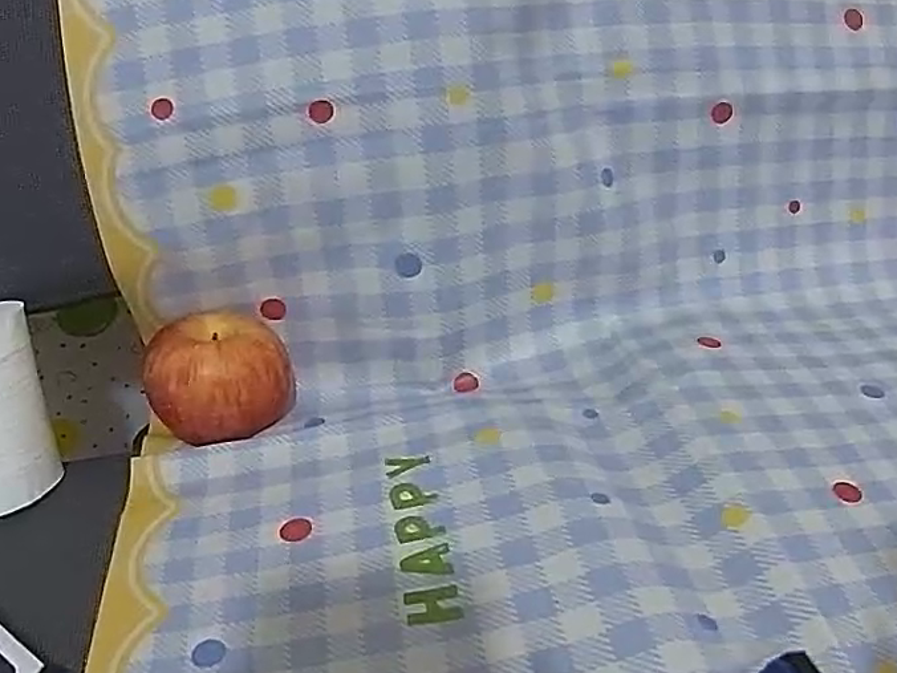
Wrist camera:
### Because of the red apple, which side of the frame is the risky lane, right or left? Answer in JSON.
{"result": "left"}

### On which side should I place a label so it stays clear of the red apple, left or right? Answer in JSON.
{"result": "right"}

